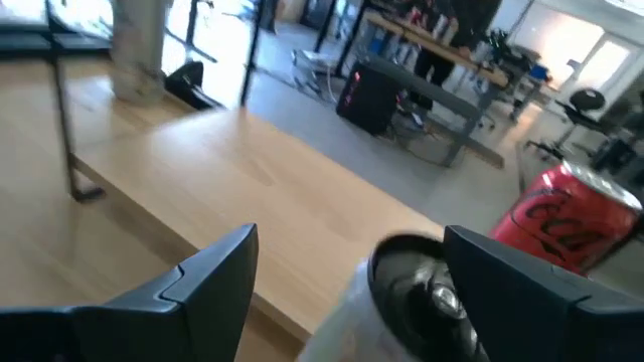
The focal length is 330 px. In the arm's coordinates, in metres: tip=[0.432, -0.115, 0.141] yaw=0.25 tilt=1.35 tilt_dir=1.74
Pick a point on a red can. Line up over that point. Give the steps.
Red can: at (574, 215)
Going straight down, the gripper lands: below the image
Error right in the image ≈ 0.171 m
Error up in the image ≈ 0.091 m
Image right, in the arm's axes = (cos(yaw), sin(yaw)) = (cos(0.25), sin(0.25)) = (0.969, 0.247)
Image up, in the arm's axes = (-sin(yaw), cos(yaw)) = (-0.247, 0.969)
Move = error right · image right + error up · image up = 0.171 · (0.969, 0.247) + 0.091 · (-0.247, 0.969) = (0.143, 0.130) m
Target = tip + move = (0.432, -0.115) + (0.143, 0.130) = (0.575, 0.015) m
Distance to move = √(0.143² + 0.130²) = 0.193 m
Lined up to begin with (within 0.02 m)? 0.193 ≥ 0.02, so no
